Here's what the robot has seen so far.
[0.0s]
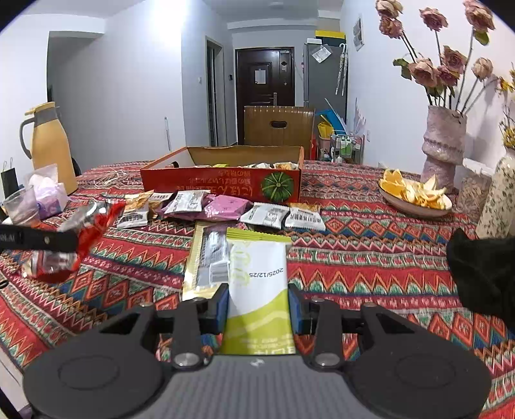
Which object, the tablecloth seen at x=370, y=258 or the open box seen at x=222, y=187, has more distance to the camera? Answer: That would be the open box.
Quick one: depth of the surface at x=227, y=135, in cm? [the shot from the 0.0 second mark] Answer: The depth is 427.2 centimetres.
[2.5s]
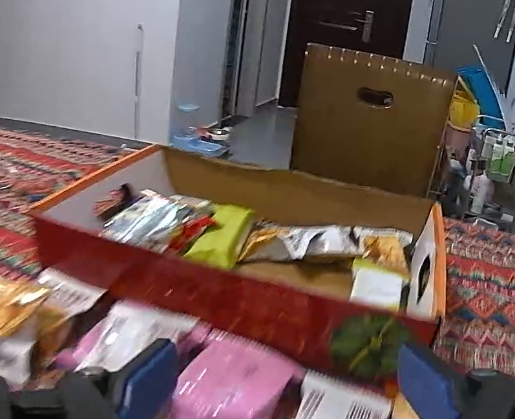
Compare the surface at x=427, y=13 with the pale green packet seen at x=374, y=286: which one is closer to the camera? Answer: I'd say the pale green packet seen at x=374, y=286.
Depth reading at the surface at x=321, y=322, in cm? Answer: The surface at x=321, y=322 sits about 30.8 centimetres away.
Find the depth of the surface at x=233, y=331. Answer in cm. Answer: Its depth is about 33.6 centimetres.
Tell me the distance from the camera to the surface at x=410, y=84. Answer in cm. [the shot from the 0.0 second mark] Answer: Roughly 83.2 centimetres.
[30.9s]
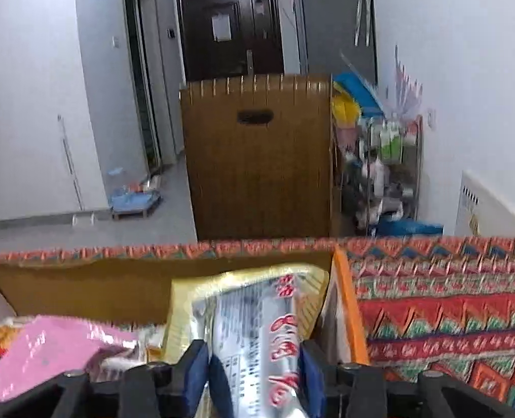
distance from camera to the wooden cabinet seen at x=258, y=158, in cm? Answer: Roughly 95.4 centimetres.
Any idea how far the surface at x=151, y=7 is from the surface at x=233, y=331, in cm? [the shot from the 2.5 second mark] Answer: Straight line: 275.9 centimetres.
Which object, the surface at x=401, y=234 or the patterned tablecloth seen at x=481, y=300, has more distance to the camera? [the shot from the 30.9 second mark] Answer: It would be the surface at x=401, y=234.
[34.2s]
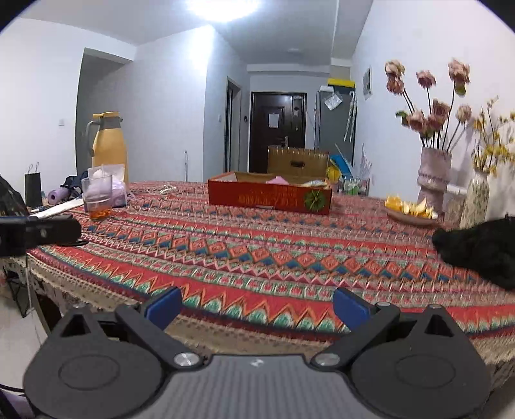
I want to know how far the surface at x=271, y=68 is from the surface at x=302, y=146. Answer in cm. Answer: approx 180.2 centimetres
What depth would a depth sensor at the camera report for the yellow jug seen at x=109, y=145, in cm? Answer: 65.0 centimetres.
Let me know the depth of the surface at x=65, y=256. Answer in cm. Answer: I'd say 31.3 centimetres.
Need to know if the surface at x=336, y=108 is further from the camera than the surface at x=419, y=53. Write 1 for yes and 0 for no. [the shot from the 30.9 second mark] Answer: 1
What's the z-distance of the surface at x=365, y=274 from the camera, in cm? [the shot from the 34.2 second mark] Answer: That's 31.4 centimetres.
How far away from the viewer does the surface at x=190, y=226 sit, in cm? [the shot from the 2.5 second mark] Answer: About 45.5 centimetres.
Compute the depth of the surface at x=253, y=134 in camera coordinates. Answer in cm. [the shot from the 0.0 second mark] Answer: I'd estimate 125.5 centimetres.
